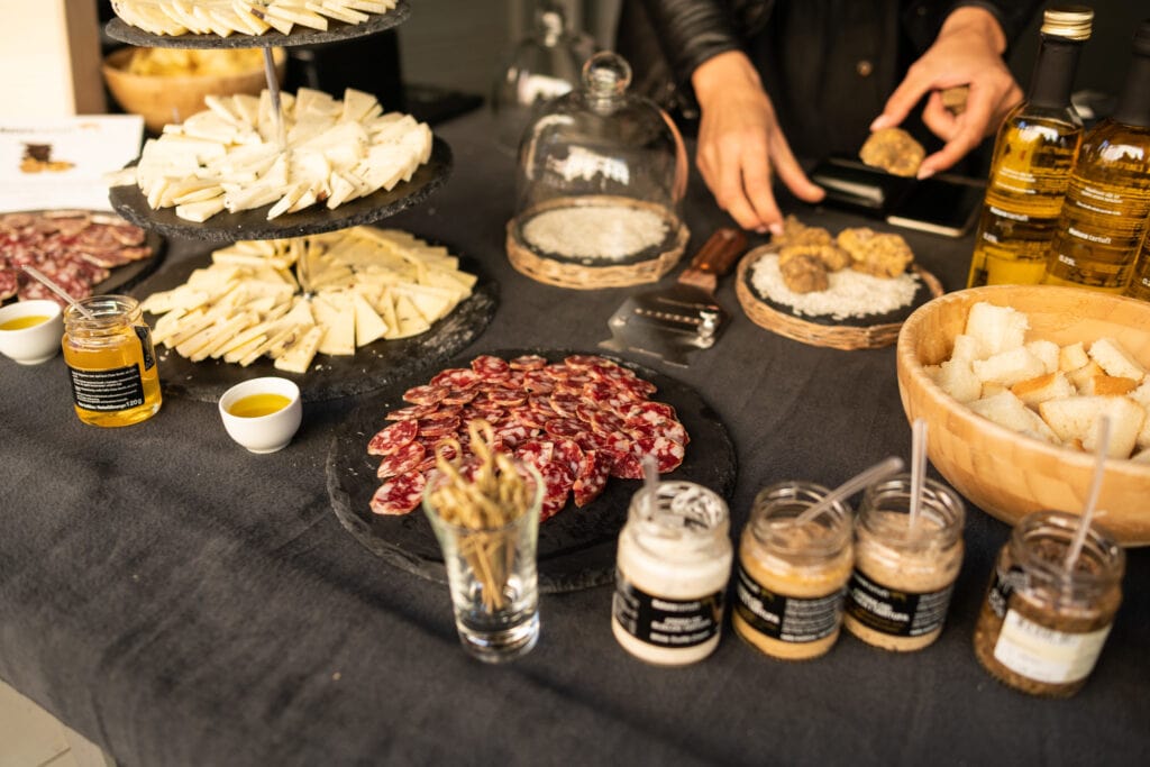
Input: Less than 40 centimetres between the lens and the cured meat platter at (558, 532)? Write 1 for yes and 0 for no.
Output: 0
